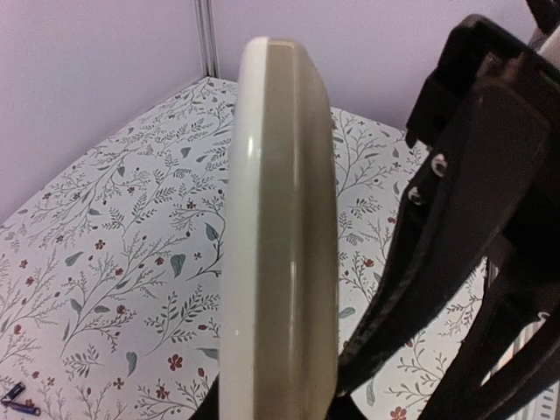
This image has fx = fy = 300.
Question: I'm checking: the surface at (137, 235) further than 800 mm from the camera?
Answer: No

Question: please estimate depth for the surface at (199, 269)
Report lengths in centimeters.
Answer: ~33.9 cm

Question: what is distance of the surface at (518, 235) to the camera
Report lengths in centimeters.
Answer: ~8.1 cm

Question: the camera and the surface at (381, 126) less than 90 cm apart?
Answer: Yes

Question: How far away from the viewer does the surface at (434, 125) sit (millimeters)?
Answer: ~102 mm

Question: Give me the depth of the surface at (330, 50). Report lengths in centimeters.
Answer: ~57.7 cm

